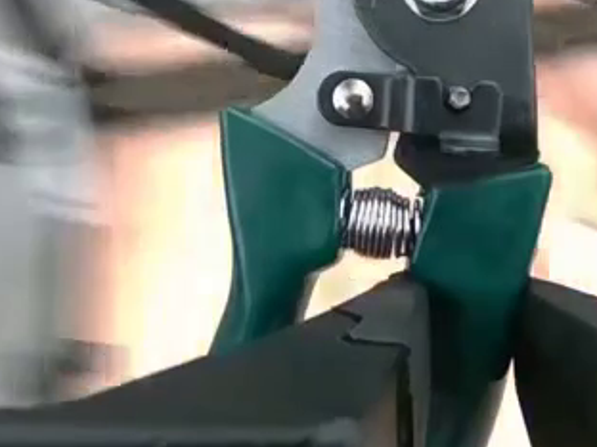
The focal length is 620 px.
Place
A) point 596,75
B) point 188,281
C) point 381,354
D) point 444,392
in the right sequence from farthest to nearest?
1. point 596,75
2. point 188,281
3. point 444,392
4. point 381,354

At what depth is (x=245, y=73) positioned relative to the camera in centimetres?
69.4

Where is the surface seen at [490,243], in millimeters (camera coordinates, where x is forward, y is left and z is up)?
(91, -29, -3)

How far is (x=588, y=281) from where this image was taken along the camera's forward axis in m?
0.51

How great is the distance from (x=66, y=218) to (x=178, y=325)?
167mm

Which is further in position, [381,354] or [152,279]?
[152,279]

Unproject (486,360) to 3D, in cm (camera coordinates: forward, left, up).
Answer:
(9.2, -2.9, -2.1)

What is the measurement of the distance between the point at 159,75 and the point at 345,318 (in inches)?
26.52

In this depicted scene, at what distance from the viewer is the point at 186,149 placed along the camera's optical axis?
66.2 centimetres

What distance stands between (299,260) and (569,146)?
579 mm

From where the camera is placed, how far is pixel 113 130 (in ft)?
2.24

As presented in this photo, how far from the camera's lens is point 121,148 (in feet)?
2.20

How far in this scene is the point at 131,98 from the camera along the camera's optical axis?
69.0 centimetres

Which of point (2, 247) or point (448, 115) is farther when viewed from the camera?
point (2, 247)

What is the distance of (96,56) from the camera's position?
74.0 cm

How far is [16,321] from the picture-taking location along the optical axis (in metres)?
0.57

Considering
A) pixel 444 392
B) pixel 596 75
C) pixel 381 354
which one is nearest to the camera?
pixel 381 354

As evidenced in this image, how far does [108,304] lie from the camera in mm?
566

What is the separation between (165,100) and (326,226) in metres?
0.61

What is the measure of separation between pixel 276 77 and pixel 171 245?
0.668 feet

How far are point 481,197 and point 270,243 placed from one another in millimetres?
35

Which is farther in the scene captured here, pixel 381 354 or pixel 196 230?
pixel 196 230

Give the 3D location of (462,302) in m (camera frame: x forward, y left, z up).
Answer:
(0.092, -0.025, -0.012)
